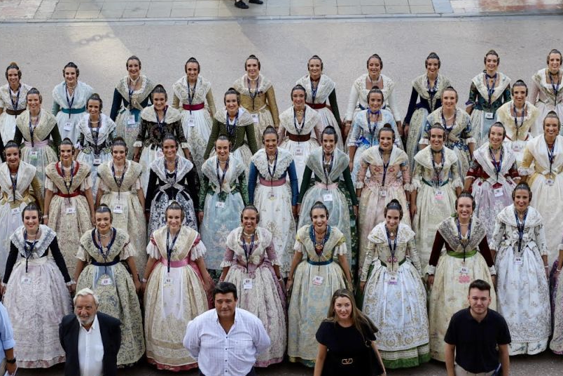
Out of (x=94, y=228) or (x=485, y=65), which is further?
(x=485, y=65)

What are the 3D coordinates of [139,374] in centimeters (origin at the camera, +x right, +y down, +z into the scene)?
(-112, 147, 976)

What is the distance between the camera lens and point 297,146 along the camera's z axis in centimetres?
1129

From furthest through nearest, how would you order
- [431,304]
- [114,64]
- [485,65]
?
[114,64] → [485,65] → [431,304]

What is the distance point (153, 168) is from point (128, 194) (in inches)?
13.0

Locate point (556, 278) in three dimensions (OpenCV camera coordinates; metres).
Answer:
(2.13, 0.70, 9.67)

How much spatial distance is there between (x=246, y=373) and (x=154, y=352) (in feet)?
4.88

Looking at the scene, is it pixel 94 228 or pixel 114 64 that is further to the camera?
pixel 114 64

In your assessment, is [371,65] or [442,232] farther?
[371,65]

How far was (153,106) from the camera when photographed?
11486 millimetres

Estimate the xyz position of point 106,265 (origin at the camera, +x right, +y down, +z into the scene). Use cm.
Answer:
(-134, 59, 934)

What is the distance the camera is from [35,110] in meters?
11.2

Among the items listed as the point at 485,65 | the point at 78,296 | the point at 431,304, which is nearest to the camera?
the point at 78,296

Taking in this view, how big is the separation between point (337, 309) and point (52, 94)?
652cm

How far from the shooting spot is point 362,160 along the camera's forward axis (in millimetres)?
10708

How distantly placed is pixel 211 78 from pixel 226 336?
25.6 ft

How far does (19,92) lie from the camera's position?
11.8m

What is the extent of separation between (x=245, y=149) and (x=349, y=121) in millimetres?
1348

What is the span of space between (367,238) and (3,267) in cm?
318

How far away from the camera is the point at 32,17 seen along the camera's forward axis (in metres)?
18.0

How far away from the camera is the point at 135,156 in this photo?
11.5m

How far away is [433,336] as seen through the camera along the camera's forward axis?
380 inches

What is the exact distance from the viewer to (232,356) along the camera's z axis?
8.28m
